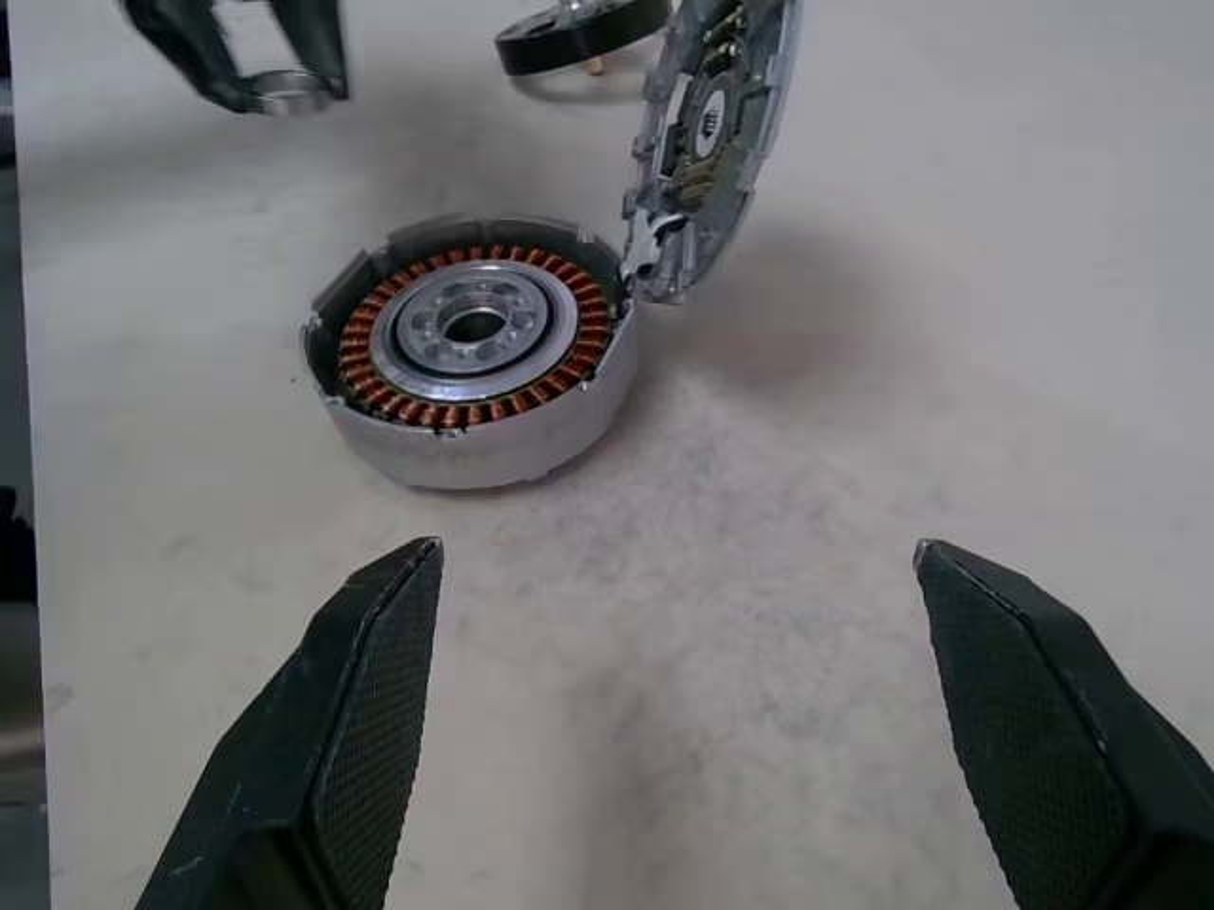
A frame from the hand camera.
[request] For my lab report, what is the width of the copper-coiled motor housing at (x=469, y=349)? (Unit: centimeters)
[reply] 8.8cm
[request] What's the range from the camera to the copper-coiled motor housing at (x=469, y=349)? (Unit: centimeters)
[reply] 20.0cm
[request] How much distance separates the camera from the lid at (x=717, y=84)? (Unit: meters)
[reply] 0.178m
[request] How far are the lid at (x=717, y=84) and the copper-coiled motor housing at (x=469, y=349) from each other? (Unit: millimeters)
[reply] 90mm
